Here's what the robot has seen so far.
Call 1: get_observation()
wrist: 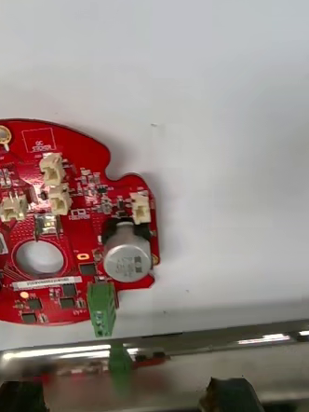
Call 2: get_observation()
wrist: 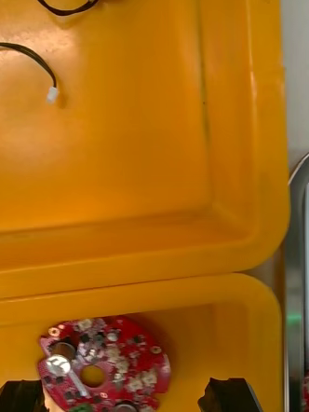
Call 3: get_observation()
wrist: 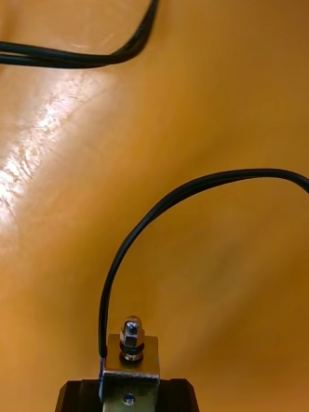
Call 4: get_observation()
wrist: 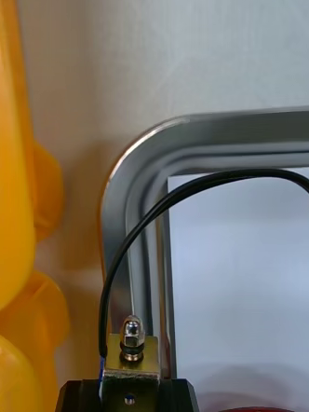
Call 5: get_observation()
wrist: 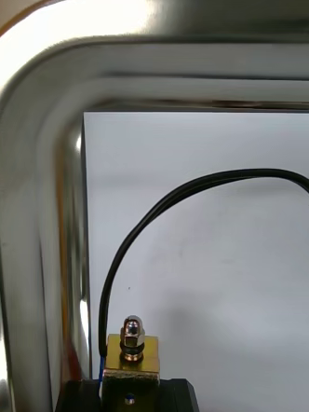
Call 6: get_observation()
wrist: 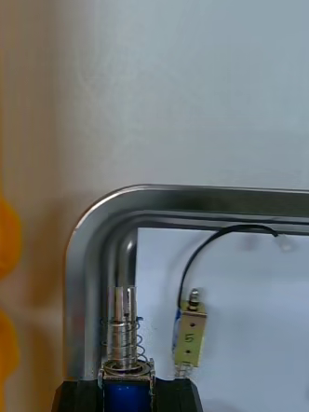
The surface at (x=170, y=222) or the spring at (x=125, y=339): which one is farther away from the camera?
surface at (x=170, y=222)
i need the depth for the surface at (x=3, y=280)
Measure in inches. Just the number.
7.8
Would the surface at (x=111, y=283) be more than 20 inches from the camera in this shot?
no
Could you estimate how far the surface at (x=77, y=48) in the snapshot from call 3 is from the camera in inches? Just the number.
3.6
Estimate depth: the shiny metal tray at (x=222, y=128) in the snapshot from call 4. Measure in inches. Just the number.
5.3
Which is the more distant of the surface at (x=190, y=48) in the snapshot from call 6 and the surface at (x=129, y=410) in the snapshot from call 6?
surface at (x=190, y=48) in the snapshot from call 6
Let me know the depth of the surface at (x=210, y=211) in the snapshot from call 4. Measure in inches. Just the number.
6.6
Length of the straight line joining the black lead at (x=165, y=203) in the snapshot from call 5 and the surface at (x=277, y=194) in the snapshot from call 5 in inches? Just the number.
1.3
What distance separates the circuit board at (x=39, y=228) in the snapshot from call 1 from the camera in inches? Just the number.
5.1
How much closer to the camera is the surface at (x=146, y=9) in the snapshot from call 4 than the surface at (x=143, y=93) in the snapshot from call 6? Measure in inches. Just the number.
1.4
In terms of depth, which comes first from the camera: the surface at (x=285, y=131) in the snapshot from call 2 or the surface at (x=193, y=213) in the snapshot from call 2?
surface at (x=285, y=131) in the snapshot from call 2
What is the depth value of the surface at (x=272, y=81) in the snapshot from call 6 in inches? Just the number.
7.4
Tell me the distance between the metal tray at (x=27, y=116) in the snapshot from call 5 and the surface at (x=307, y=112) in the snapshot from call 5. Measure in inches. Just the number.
3.1
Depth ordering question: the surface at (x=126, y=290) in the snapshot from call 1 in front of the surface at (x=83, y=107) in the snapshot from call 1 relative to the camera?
no
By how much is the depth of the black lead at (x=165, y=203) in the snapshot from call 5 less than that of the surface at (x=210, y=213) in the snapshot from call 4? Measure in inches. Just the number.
2.1
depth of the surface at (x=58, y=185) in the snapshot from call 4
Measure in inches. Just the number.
6.4
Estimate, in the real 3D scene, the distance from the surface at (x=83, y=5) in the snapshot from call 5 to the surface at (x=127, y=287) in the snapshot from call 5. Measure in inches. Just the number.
3.3
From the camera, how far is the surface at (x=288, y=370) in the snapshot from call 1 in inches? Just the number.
5.7
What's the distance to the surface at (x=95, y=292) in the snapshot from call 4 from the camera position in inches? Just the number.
7.0
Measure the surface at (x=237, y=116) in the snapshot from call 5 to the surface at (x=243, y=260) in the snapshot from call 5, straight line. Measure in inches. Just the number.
1.8
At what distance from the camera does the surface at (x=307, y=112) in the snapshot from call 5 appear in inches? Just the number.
4.3
